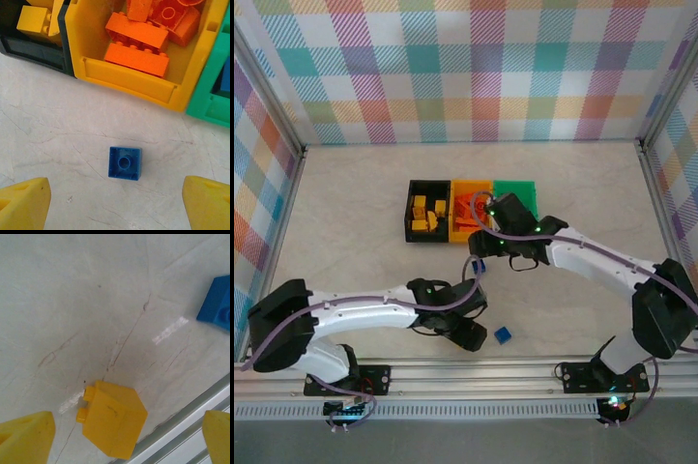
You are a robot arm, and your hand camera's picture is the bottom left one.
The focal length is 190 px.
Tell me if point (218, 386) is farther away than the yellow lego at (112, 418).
yes

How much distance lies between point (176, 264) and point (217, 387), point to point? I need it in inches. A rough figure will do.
4

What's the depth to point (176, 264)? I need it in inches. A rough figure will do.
5

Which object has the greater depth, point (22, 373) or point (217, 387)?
point (217, 387)

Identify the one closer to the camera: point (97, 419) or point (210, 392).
point (97, 419)

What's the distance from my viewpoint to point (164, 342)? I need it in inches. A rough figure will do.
5

